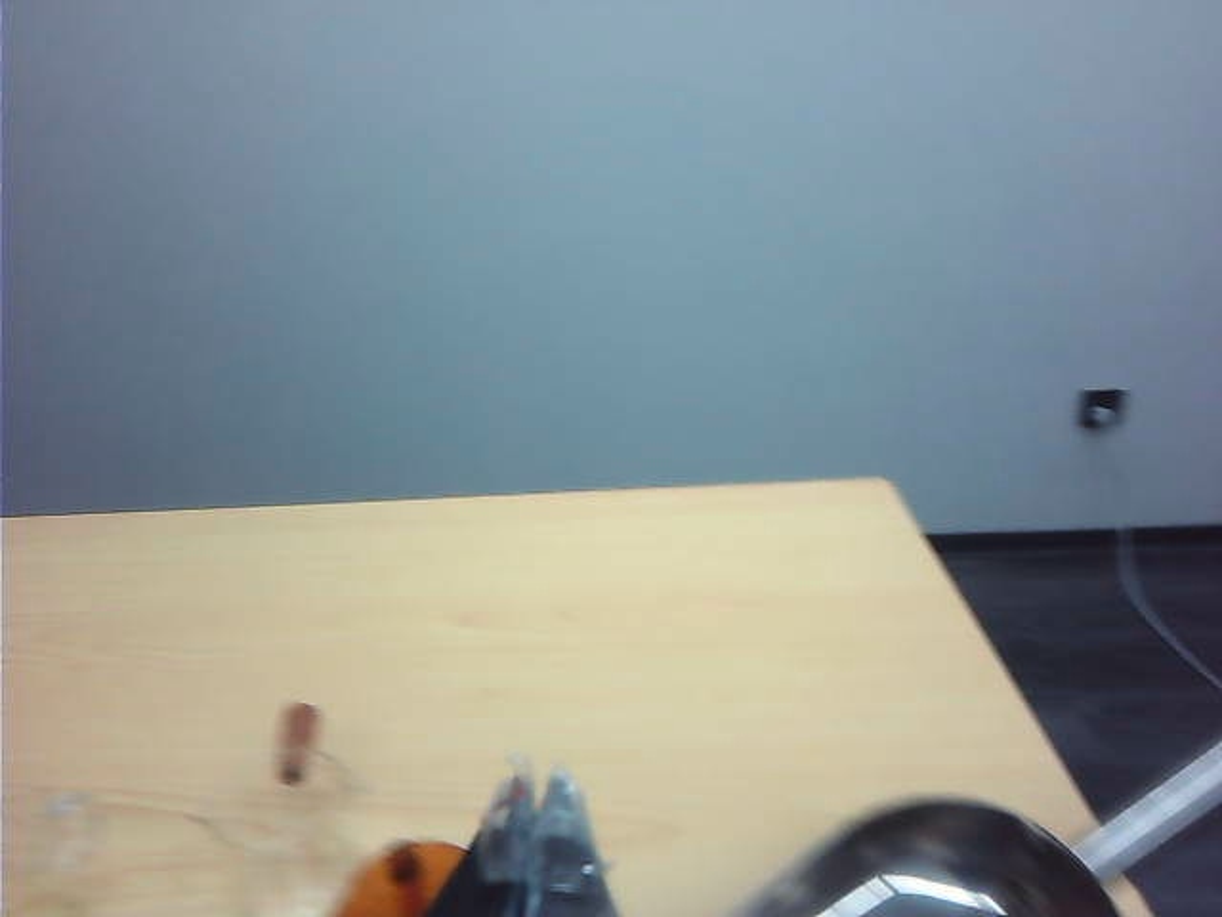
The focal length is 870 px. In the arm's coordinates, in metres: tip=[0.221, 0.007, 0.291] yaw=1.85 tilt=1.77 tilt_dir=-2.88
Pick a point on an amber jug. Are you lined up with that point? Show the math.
Amber jug: pixel (398, 883)
Going straight down, the gripper lands: below the image
Error right in the image ≈ -0.095 m
Error up in the image ≈ 0.187 m
Image right, in the arm's axes = (cos(yaw), sin(yaw)) = (cos(1.85), sin(1.85)) = (-0.276, 0.961)
Image up, in the arm's axes = (-sin(yaw), cos(yaw)) = (-0.961, -0.276)
Move = error right × image right + error up × image up = -0.095 × (-0.276, 0.961) + 0.187 × (-0.961, -0.276) = (-0.153, -0.143) m
New position = tip + move = (0.221, 0.007) + (-0.153, -0.143) = (0.068, -0.136) m
Length of the move = √((-0.153)² + (-0.143)²) = 0.209 m
Lined up (within 0.02 m)? 0.209 ≥ 0.02, so no
